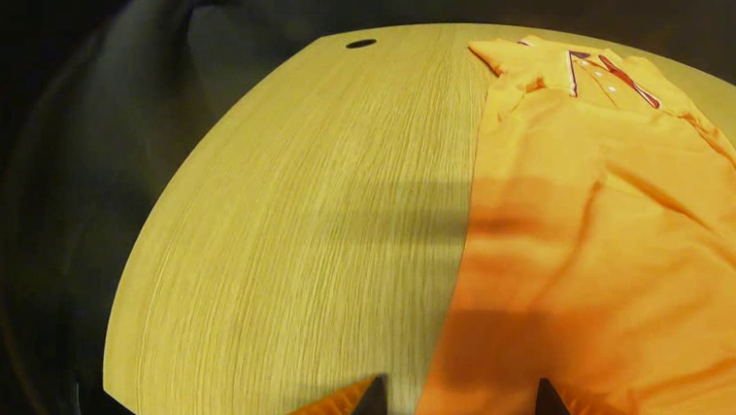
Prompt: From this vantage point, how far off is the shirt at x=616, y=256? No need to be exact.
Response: It's roughly 135 millimetres from the lens.

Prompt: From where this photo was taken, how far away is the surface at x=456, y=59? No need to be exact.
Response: The depth is 386 millimetres.

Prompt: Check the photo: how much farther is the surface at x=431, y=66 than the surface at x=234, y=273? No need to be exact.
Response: The surface at x=431, y=66 sits 166 millimetres further back.

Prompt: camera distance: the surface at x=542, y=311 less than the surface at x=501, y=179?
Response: yes

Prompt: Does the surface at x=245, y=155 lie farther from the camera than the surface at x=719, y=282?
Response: yes

